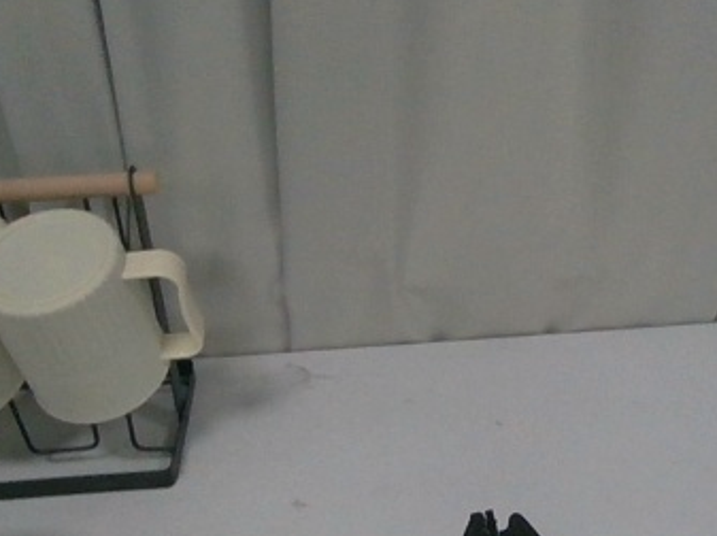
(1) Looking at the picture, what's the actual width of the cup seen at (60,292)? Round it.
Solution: 10 cm
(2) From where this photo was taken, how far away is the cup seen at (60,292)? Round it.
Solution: 42 cm
